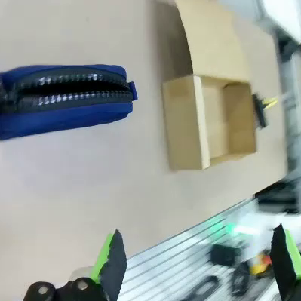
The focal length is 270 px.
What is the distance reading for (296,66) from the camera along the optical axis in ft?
5.408

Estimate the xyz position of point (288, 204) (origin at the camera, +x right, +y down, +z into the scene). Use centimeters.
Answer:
(110.8, 44.3, 198.3)

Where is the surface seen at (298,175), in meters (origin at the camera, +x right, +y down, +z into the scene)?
(1.106, 0.188, 1.839)

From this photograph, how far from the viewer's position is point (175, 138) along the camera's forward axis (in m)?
0.548

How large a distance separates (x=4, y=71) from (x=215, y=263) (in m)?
0.847

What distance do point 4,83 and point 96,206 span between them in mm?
250

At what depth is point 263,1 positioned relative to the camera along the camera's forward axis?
3.191 ft

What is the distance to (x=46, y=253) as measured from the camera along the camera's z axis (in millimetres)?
378

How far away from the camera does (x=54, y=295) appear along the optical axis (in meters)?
0.093

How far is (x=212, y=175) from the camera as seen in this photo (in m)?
0.670

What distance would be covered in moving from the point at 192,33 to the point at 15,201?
0.438 metres

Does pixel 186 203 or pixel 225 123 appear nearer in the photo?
pixel 186 203

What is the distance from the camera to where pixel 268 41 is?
957mm

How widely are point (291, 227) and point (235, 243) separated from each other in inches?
8.86

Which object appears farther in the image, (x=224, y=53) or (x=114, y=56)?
(x=224, y=53)

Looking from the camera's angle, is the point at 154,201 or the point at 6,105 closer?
the point at 6,105

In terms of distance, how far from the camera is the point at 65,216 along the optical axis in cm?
40.6
